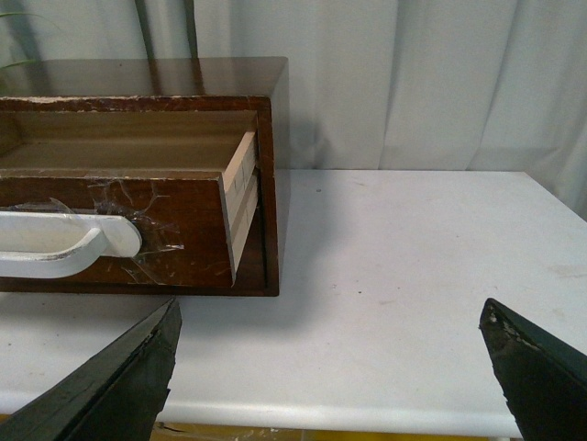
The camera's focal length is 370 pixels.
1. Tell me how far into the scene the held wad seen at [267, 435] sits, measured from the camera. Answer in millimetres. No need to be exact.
I can't tell, because I don't see any held wad.
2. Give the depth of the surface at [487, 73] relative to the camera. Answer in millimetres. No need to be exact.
~561 millimeters
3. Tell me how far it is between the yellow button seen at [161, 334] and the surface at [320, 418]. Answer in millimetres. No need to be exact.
I don't see a yellow button.
